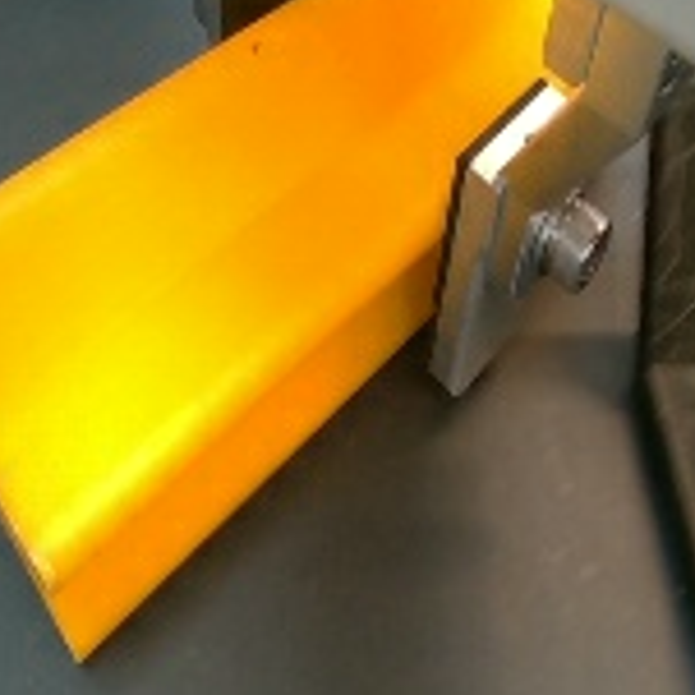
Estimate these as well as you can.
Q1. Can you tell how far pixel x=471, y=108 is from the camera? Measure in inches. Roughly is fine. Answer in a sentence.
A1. The distance between the lens and pixel x=471, y=108 is 5 in.

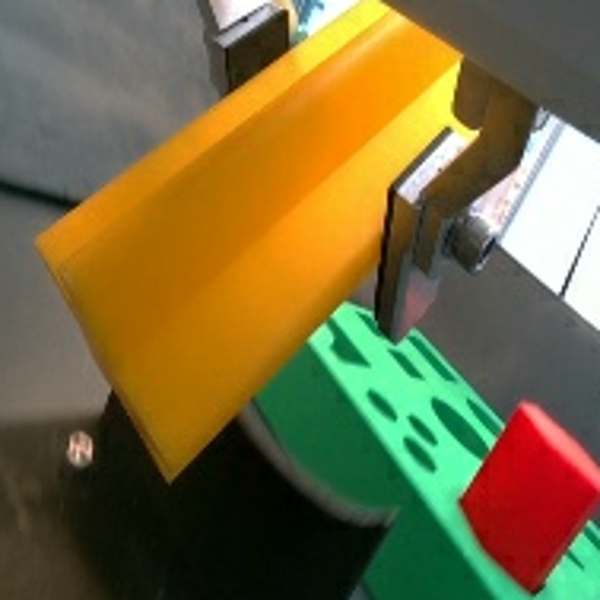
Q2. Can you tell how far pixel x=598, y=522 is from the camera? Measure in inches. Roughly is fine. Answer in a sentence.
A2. The distance between the lens and pixel x=598, y=522 is 19 in.

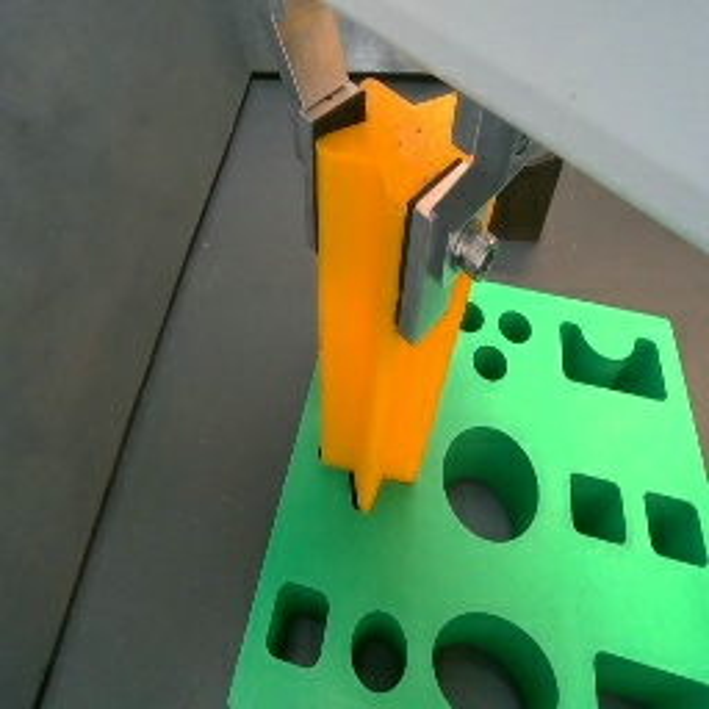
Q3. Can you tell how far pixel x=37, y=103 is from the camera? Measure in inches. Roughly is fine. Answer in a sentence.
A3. The distance between the lens and pixel x=37, y=103 is 13 in.

